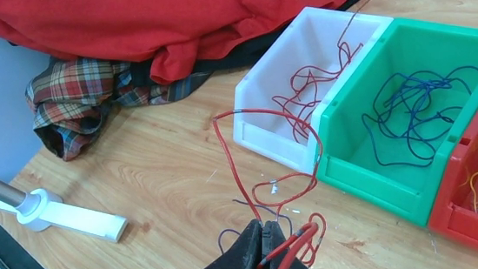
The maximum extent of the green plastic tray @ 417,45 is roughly 7 in.
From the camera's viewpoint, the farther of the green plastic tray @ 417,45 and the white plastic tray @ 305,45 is the white plastic tray.
